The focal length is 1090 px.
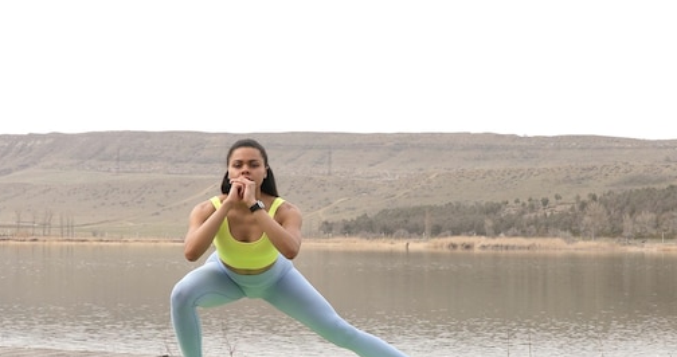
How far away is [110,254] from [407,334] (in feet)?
146

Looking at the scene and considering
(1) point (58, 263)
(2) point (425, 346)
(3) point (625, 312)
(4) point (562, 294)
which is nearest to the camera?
(2) point (425, 346)

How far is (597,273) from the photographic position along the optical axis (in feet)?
152

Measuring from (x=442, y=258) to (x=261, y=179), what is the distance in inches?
2161

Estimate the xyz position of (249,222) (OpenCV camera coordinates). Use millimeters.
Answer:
(-510, 249, 6229)

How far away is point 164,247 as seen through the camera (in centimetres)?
7866

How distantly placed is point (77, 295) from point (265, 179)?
24236mm

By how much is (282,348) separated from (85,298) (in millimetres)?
12557

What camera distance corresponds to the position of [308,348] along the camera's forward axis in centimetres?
1744

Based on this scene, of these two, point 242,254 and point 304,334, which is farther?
point 304,334

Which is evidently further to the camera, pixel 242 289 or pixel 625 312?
pixel 625 312

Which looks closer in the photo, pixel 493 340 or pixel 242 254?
pixel 242 254

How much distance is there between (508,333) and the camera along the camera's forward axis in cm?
2051

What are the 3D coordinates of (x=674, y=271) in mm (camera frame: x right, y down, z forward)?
(14367, 3988, 46810)

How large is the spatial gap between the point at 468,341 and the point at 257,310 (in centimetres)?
701

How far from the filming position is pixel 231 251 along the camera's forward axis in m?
6.24

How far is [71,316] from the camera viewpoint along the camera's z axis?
23.8 meters

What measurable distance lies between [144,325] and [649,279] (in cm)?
2489

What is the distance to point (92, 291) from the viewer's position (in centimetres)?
3096

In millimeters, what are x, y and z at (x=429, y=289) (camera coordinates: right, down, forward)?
(2811, 3437, 33893)

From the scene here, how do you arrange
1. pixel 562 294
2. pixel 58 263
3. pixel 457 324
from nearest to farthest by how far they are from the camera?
pixel 457 324 < pixel 562 294 < pixel 58 263

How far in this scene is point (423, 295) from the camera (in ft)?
102

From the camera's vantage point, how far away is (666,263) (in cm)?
5493
